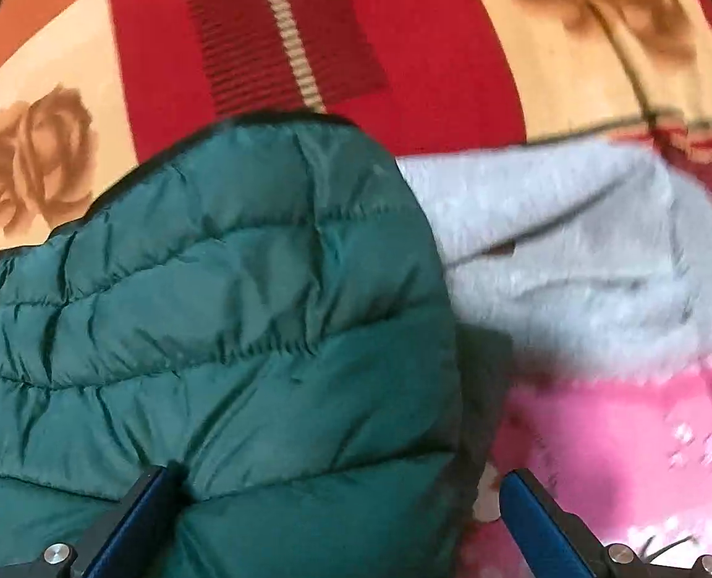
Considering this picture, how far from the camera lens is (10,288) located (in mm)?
146

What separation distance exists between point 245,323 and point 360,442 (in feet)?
0.17

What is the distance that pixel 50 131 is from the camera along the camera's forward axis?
23.6 cm

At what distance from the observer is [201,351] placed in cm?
11.9

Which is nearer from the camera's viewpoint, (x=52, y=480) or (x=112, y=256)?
(x=52, y=480)

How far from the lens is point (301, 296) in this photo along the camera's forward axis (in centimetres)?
12.3

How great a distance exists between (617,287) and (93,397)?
25.2cm

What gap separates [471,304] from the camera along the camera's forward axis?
6.95 inches

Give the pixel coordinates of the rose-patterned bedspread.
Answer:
[300,24]

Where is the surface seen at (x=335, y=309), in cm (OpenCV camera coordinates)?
(-0.6, 0.7, 12.4)

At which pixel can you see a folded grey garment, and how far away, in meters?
(591, 271), 0.178 meters

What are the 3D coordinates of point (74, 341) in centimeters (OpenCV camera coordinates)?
(-11.9, 1.7, 12.9)

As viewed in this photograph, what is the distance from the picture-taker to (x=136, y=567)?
66 millimetres

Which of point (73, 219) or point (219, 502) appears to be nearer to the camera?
point (219, 502)

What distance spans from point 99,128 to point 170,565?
306mm

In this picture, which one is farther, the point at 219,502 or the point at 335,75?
the point at 335,75

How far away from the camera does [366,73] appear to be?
0.22 metres

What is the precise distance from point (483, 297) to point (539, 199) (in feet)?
0.20

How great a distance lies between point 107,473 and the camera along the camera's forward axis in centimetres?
10.3
